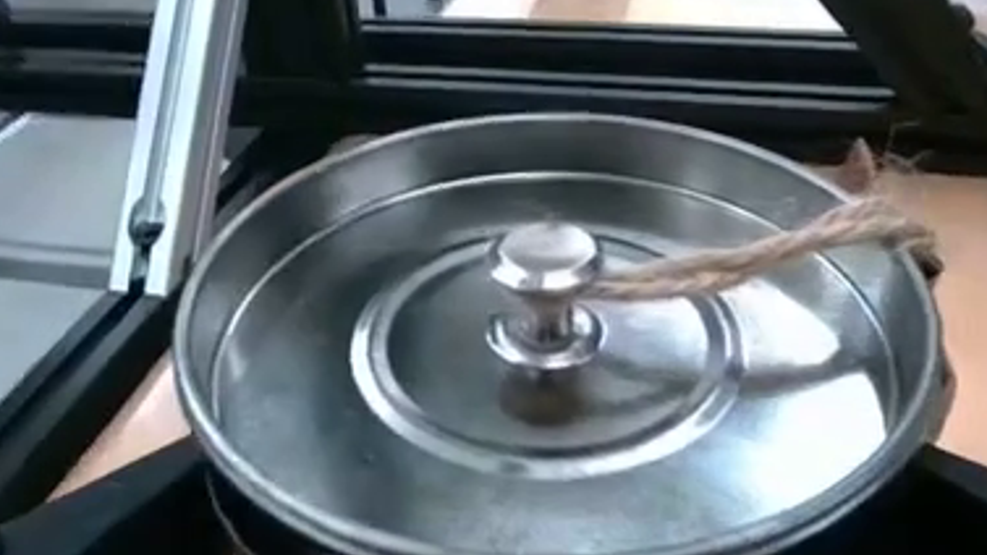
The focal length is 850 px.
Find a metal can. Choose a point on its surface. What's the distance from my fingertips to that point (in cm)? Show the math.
Where the fingertips would meet: pixel (563, 464), depth ≈ 10.9 cm
Metal can: pixel (545, 490), depth ≈ 8.1 cm
Forward = object depth - fingertip depth = 8.1 - 10.9 = -2.8 cm
Right of the fingertips ≈ -0.4 cm
Down from the fingertips ≈ -0.2 cm
Total distance = √(forward² + right² + down²) = √((-2.8)² + (-0.4)² + (-0.2)²) = 2.8 cm
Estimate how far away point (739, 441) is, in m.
0.085
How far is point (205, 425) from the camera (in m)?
0.082
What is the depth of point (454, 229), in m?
0.114
